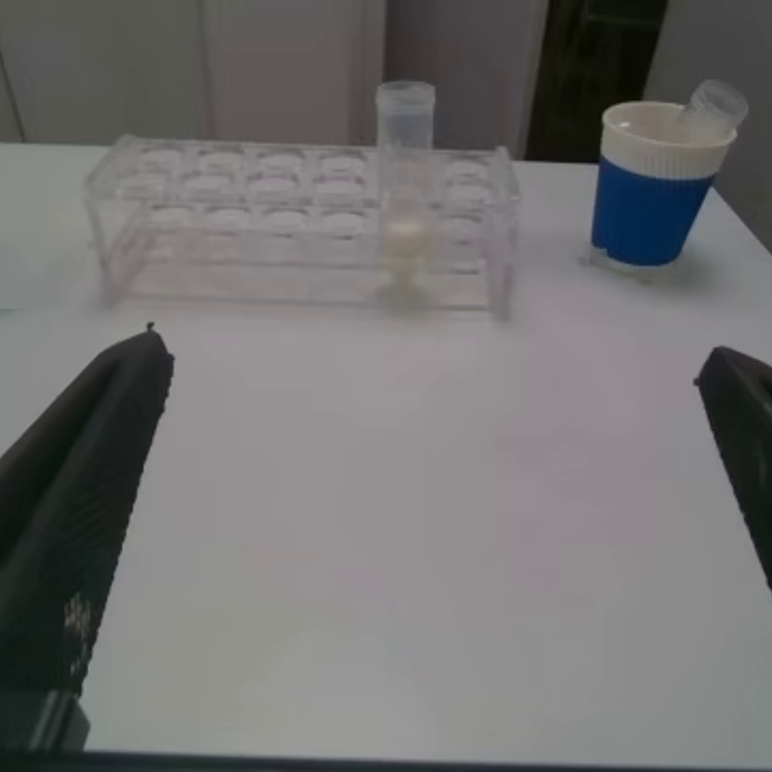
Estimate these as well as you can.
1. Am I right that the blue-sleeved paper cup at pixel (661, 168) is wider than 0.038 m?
yes
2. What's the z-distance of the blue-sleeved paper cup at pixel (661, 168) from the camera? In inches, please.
15.9 in
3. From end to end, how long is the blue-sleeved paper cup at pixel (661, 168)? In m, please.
0.104 m
